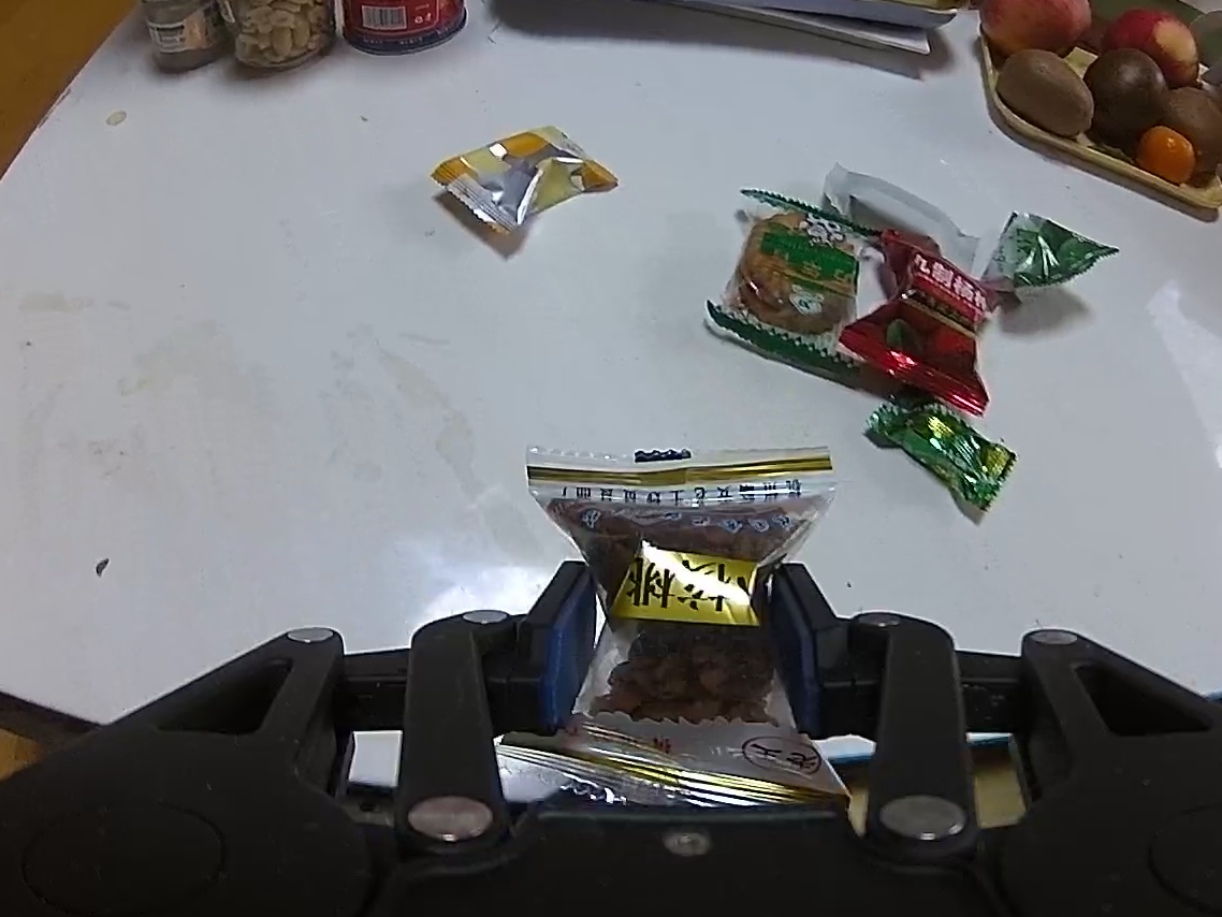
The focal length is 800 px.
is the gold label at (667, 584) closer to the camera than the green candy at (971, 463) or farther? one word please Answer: closer
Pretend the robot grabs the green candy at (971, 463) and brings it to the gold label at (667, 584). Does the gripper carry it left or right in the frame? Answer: left
